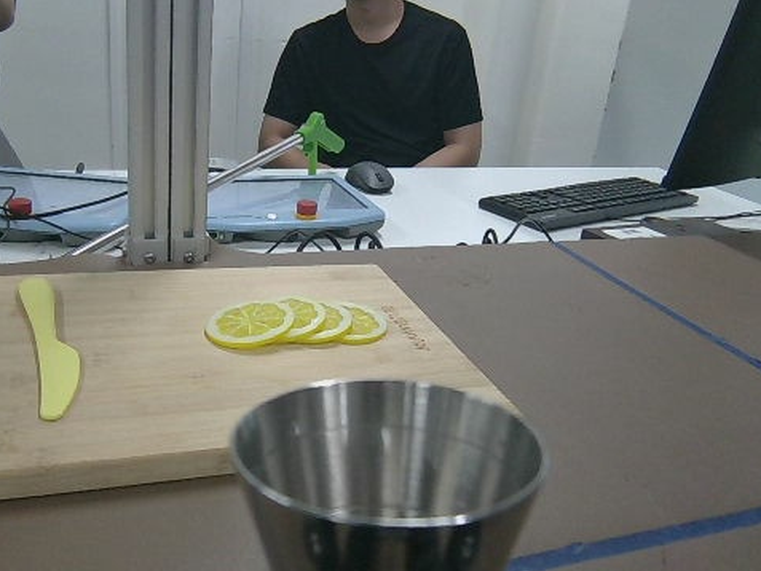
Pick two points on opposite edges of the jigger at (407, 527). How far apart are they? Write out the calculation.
Physical size ≈ 3.9 cm
Edges: (257, 527), (519, 527)
Apparent size = 519 - 257 = 262 px
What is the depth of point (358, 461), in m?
0.144
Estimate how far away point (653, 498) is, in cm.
39.5
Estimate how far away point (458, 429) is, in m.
0.142
